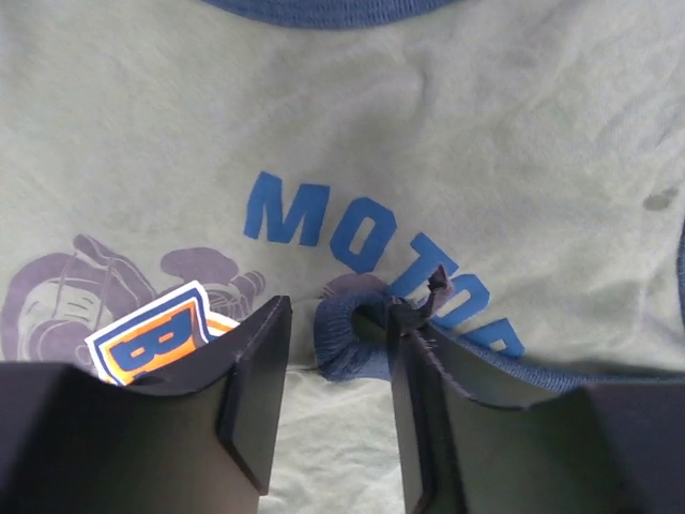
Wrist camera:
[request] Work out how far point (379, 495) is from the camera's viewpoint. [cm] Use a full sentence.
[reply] From where the picture was taken, point (379, 495) is about 20.9 cm away.
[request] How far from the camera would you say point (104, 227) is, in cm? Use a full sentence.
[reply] Point (104, 227) appears at a camera distance of 17.6 cm.
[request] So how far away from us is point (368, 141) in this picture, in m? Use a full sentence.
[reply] The estimated depth of point (368, 141) from the camera is 0.149 m.
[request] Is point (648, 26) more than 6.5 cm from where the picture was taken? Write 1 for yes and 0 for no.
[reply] 1
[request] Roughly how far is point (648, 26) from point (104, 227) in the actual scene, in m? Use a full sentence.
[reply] The segment joining point (648, 26) and point (104, 227) has a length of 0.207 m.
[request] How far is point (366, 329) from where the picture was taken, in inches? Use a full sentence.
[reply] Point (366, 329) is at a depth of 6.5 in.
